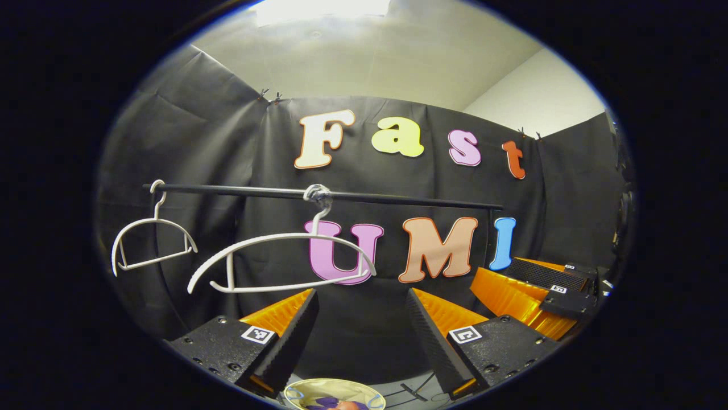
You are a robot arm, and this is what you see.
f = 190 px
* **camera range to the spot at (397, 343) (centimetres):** 37.8
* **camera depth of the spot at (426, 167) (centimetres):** 39.7
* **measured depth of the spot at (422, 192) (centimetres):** 38.8
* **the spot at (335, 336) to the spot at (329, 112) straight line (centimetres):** 65.2
